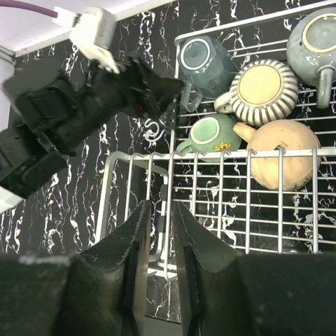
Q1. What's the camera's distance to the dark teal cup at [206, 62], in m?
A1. 0.407 m

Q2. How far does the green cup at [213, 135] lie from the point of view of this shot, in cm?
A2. 44.0 cm

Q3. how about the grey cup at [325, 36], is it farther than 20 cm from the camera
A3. yes

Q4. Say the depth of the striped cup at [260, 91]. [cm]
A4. 39.9 cm

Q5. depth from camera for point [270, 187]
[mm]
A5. 389 mm

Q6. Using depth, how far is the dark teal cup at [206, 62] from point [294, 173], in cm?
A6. 20.2 cm

